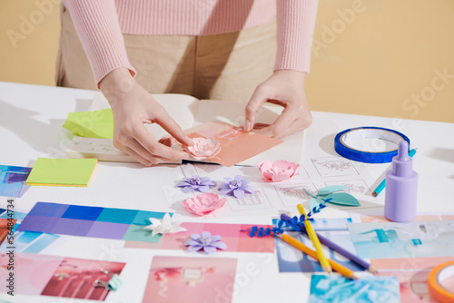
how long is the thing, the pink paper card seen at column 215, row 229
=> 7.4 inches
How much does the purple spray bottle seen at column 401, row 187 measure along its longest side?
=> 4.1 inches
Judging by the image, how wide do you think the blue pencil seen at column 337, row 248 is?
=> 0.3 inches
How long is the blue tape roll seen at column 368, row 134, as best you can tell?
=> 4.5 inches
